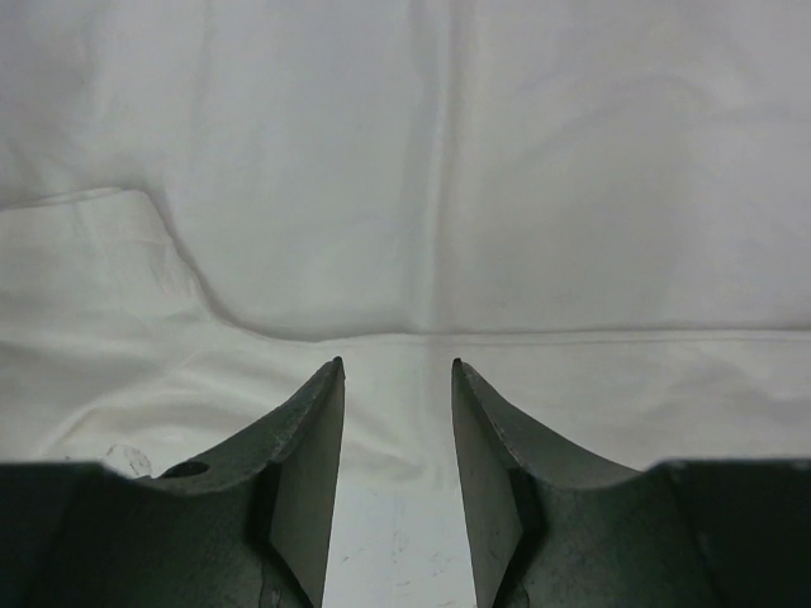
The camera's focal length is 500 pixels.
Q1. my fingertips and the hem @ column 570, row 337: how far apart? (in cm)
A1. Approximately 14.6 cm

